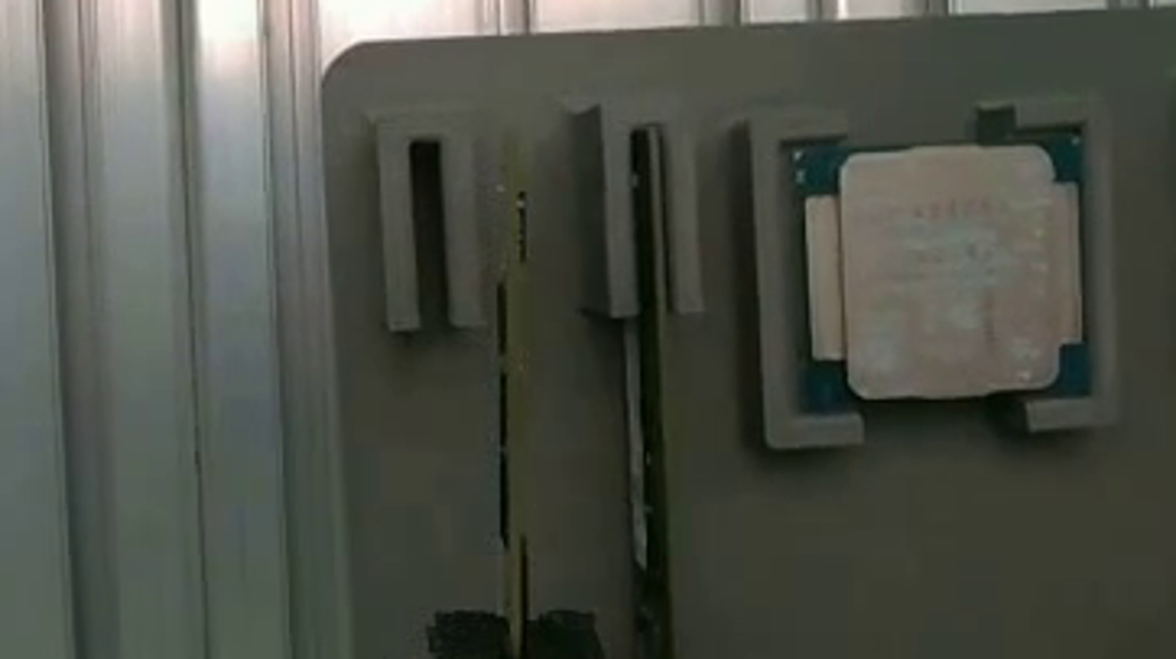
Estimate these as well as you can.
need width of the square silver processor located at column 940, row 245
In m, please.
about 0.048 metres
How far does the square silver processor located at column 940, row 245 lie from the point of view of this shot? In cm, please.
about 21.9 centimetres
